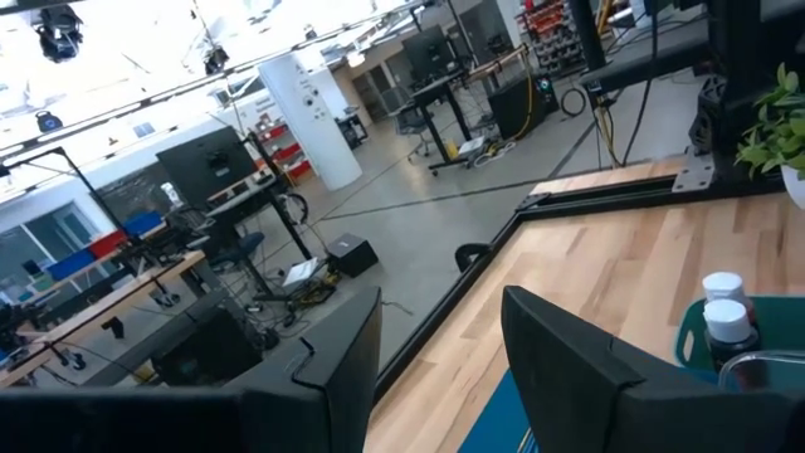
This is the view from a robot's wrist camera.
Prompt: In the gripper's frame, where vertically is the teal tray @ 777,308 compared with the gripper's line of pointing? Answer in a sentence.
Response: In the tool frame, the up-or-down offset from the tool line to the teal tray @ 777,308 is 12.7 cm down.

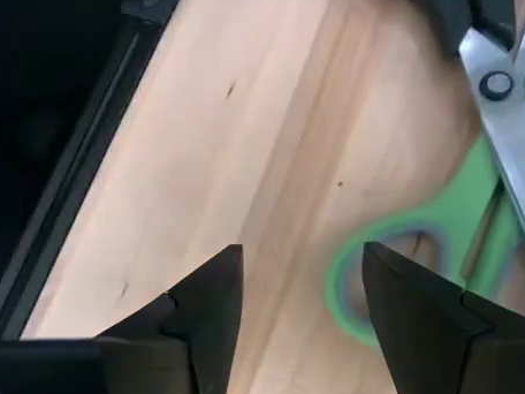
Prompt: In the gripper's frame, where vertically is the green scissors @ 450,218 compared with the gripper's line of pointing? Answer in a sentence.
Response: In the tool frame, the up-or-down offset from the tool line to the green scissors @ 450,218 is 0.6 cm up.

